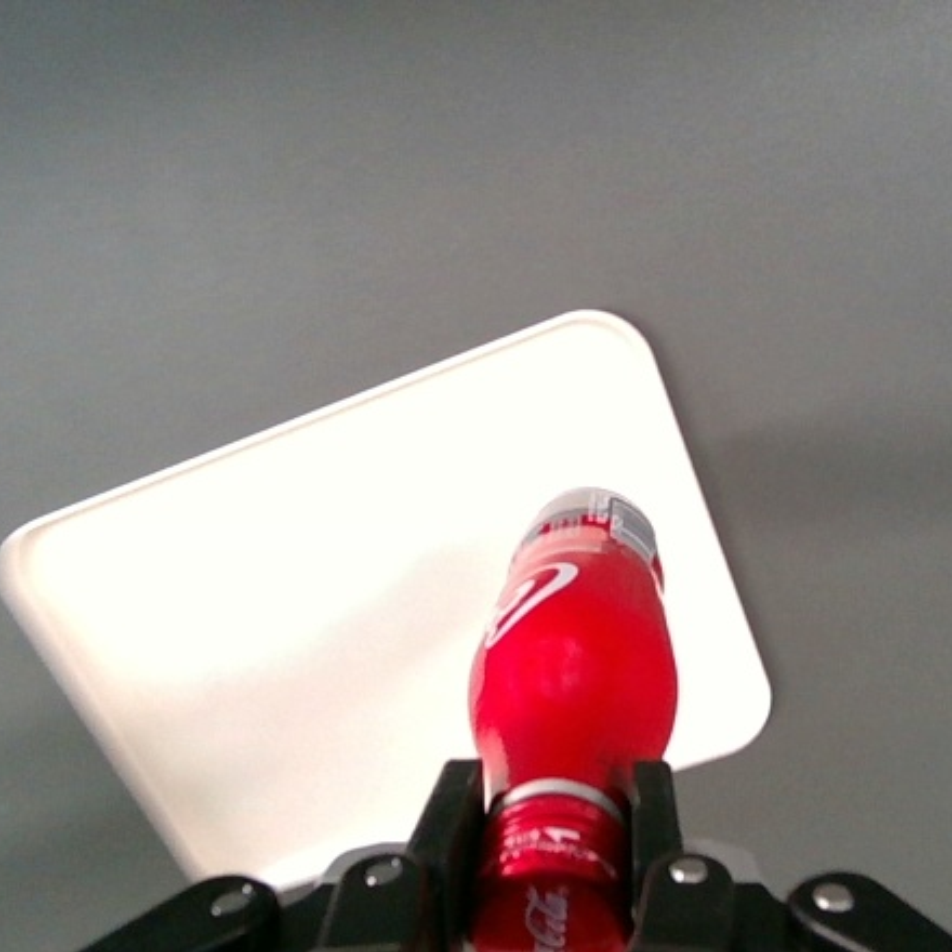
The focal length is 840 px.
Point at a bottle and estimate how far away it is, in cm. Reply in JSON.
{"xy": [570, 663], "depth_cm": 16.1}
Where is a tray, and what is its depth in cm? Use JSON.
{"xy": [306, 604], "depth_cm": 44.8}
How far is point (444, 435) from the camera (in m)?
0.421
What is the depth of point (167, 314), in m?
0.405
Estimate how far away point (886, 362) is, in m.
0.417
